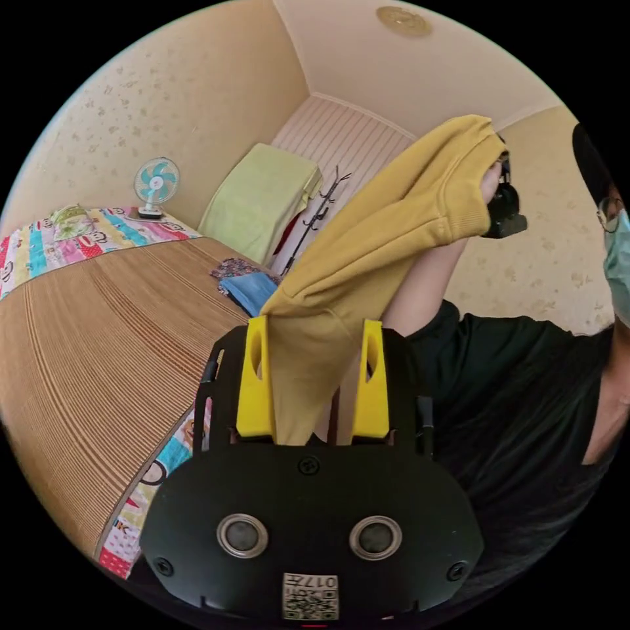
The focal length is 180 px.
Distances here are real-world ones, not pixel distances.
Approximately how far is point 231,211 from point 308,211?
1115 mm

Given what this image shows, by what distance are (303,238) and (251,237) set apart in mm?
790

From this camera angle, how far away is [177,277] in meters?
0.754

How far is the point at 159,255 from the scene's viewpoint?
78.6cm

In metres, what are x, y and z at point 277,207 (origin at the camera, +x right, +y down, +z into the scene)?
(-0.531, -1.475, 2.099)

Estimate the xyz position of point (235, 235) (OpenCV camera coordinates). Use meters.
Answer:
(-1.100, -1.137, 2.158)

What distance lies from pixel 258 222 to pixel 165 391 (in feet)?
7.597

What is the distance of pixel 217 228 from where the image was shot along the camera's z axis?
2.098 meters

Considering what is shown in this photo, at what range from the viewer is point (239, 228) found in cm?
212.4

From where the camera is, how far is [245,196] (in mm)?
1987

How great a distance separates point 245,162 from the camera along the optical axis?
1.828 m

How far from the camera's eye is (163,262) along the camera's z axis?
77.0cm

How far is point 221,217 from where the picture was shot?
2.039m

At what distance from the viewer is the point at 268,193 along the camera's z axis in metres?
2.024

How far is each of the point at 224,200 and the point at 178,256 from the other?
165.3 cm

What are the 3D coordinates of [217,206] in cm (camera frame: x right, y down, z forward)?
(-135.4, -154.0, 196.9)

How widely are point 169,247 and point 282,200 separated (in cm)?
167.6
